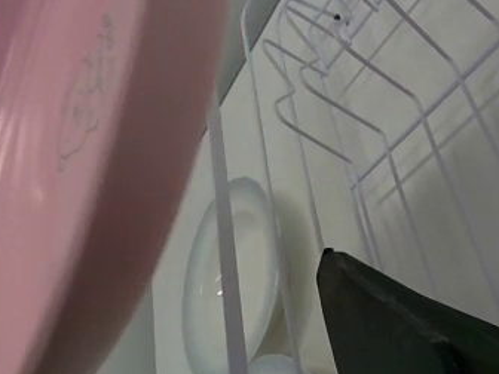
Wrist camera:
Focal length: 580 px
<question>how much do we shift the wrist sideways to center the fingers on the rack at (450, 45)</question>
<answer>177 millimeters right</answer>
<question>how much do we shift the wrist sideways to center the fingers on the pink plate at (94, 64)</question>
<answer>16 millimeters left</answer>
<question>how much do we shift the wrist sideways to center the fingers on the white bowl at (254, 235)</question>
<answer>81 millimeters right</answer>
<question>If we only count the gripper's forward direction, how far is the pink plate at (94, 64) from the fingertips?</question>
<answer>54 millimeters</answer>
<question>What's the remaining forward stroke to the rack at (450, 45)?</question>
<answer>211 millimeters</answer>
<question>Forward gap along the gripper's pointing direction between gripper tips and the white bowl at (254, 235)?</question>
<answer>222 millimeters</answer>
